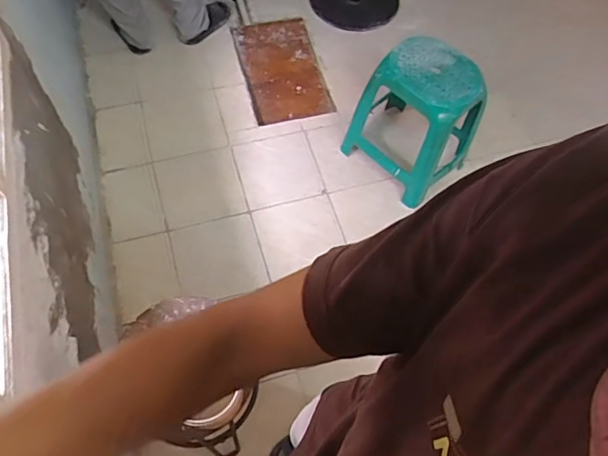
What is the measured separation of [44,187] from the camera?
123.6 cm

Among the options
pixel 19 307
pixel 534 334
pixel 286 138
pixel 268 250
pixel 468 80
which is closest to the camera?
pixel 534 334

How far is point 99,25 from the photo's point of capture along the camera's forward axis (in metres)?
2.085

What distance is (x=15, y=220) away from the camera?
3.367 ft

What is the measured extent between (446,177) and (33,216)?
1.392 meters

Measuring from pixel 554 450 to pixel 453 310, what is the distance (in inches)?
3.45

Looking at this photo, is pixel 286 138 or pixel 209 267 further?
pixel 286 138

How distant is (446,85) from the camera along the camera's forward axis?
1.624m

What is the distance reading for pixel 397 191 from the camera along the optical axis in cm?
195.1

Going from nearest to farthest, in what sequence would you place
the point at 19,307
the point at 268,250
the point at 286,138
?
the point at 19,307 → the point at 268,250 → the point at 286,138

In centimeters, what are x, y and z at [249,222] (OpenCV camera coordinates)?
(-19.7, -2.2, 185.3)

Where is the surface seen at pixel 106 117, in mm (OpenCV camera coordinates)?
(-744, -418, 1921)

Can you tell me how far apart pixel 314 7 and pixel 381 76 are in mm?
972

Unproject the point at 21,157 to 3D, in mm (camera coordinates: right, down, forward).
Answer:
(-628, -157, 1135)

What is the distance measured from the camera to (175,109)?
2008 millimetres

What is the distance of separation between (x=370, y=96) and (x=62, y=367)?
1212 millimetres

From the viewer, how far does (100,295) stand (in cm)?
162.4

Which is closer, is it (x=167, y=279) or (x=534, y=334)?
(x=534, y=334)

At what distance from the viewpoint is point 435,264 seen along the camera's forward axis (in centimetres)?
30.3

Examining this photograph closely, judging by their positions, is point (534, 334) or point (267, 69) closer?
point (534, 334)

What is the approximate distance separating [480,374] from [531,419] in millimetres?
37

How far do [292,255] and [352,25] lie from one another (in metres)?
1.221

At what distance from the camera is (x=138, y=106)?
1982 millimetres
